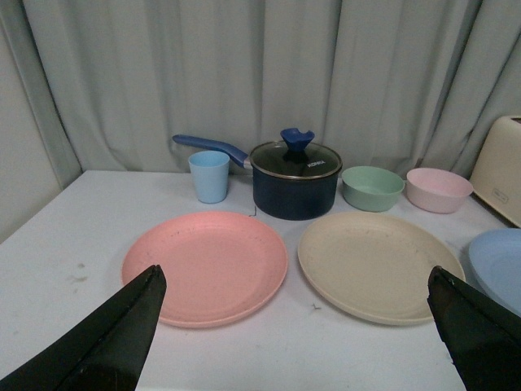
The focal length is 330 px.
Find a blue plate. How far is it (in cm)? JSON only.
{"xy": [494, 252], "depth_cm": 50.2}
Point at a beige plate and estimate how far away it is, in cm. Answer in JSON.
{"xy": [368, 261], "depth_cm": 48.0}
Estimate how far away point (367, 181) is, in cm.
67.9
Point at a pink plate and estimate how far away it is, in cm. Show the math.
Pixel: (223, 261)
Opposite edges: (122, 269), (286, 269)
Apparent size = 286 − 122 = 164 px
Real size ≈ 21.8 cm
Distance = focal length × real size / apparent size = 330 × 21.8 / 164 = 43.9 cm
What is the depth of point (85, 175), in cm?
72.9
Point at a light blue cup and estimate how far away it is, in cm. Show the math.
Pixel: (208, 164)
Opposite edges: (209, 151), (209, 203)
Apparent size = 203 − 151 = 52 px
Real size ≈ 10.2 cm
Distance = focal length × real size / apparent size = 330 × 10.2 / 52 = 64.7 cm
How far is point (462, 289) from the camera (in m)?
0.086
